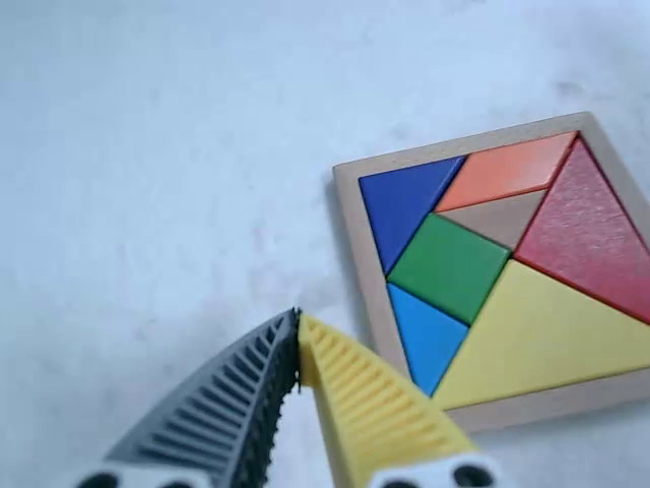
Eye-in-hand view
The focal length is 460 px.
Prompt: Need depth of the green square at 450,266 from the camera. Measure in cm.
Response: 17.7 cm.

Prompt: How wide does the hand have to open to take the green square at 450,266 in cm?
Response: 3.5 cm.

